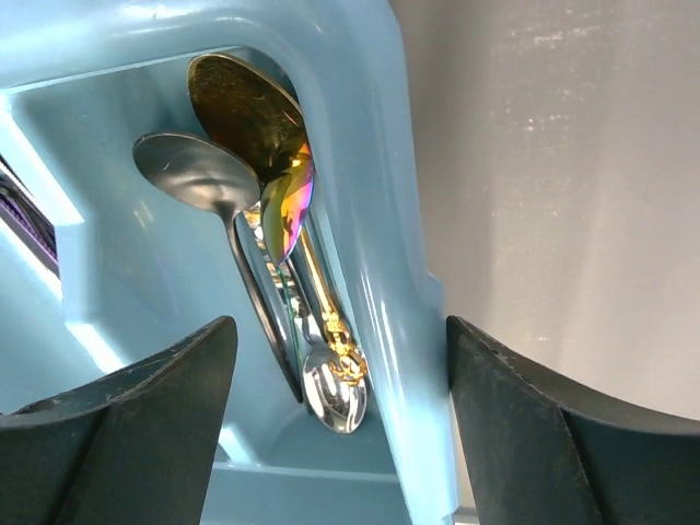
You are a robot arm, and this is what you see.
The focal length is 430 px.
1. How far does the silver spoon at 198,172 sit from the gripper fingertips? (Unit: centimeters) A rough figure will do.
8
